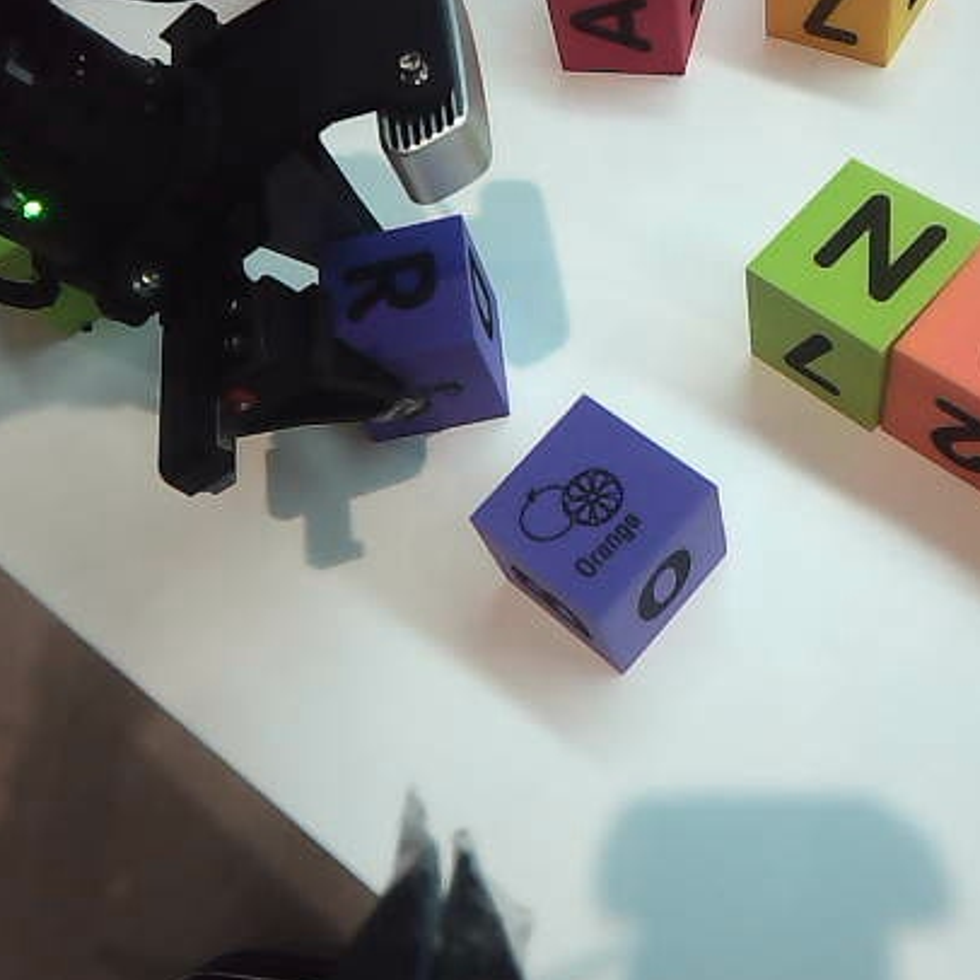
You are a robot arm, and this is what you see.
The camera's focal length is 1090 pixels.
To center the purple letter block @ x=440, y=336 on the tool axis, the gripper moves 1.1 inches to the left and 2.7 inches down.
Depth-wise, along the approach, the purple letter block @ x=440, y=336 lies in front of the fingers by 9.8 inches.
